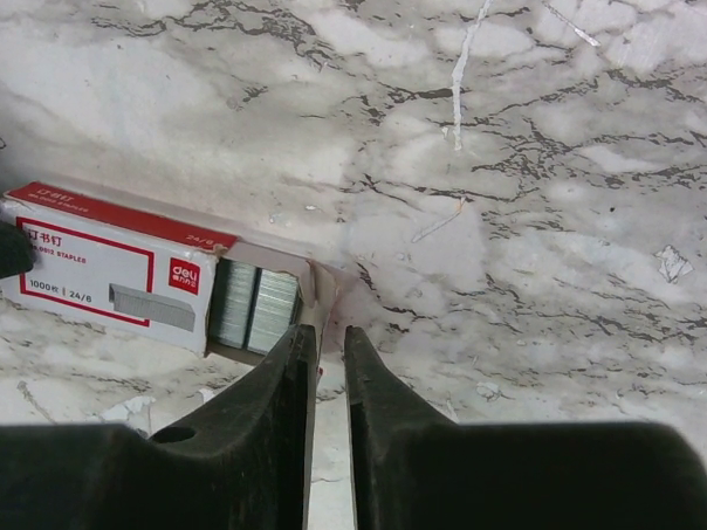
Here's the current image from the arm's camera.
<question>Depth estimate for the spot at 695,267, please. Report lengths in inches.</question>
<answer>5.9</answer>
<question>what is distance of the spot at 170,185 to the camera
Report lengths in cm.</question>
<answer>15.7</answer>
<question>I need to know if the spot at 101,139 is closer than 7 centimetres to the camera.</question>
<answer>No.</answer>
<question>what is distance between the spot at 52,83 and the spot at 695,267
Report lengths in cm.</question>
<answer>19.7</answer>
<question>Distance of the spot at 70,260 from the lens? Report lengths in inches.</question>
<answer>6.0</answer>
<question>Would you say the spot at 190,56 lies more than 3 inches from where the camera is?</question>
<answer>Yes.</answer>
